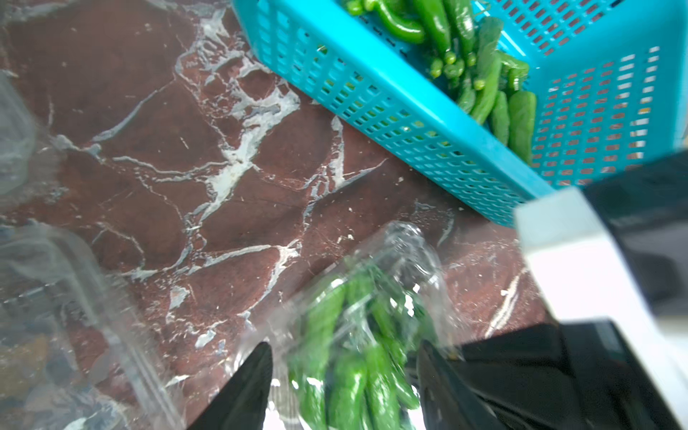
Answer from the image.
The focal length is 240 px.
Input: How far in front of the tool tip does the green pepper at pixel (438, 30) sit along the approach axis, ignoring sideways offset?
Output: 17.1 centimeters
Input: Gripper needs to go left or right to reach the green pepper at pixel (438, 30)?
Output: right
Input: What's the forward offset of the teal basket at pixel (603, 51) from the fingertips along the tool axis?
Output: 21.4 centimeters
Input: What would it take, sideways and vertically, for the arm to point at the teal basket?
Output: right 25.4 centimeters / up 11.5 centimeters
Input: Up-down offset from the TCP line to the green pepper at pixel (438, 30), per the wrist camera?
Output: up 12.4 centimeters
